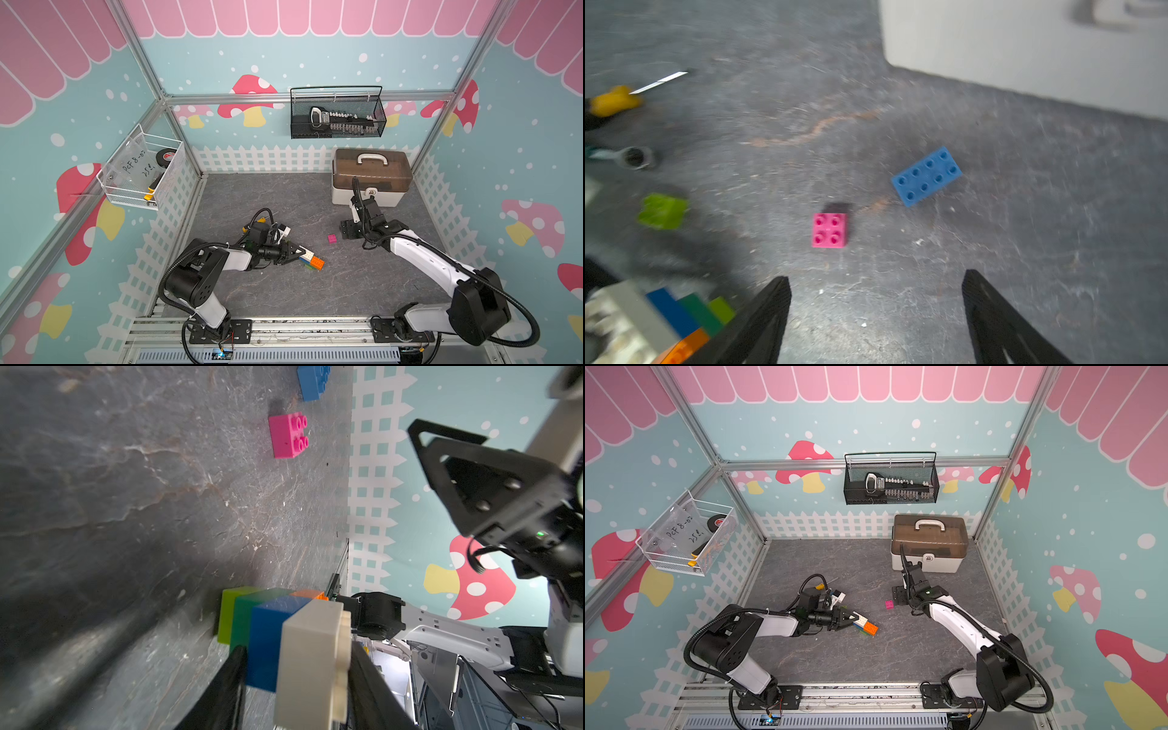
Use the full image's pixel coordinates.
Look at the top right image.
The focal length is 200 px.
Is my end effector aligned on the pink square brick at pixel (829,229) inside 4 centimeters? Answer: No.
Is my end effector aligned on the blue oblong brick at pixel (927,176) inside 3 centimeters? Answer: No.
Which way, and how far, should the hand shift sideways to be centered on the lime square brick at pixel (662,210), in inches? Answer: Left: 9.2 inches.
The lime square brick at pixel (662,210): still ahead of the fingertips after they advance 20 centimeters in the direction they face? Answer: No.
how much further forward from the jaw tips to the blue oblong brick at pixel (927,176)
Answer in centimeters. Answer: Approx. 12.1 centimeters.
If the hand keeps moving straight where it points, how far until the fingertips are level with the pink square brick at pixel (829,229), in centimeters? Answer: Approx. 9.7 centimeters.
